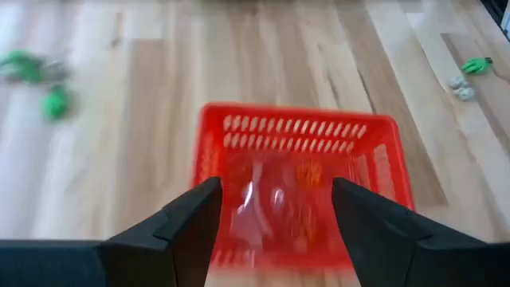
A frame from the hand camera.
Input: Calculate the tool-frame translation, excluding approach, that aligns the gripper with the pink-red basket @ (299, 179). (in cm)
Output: Right: 2.8 cm, then down: 5.3 cm.
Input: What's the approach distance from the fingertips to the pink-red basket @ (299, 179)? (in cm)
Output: 11.2 cm.
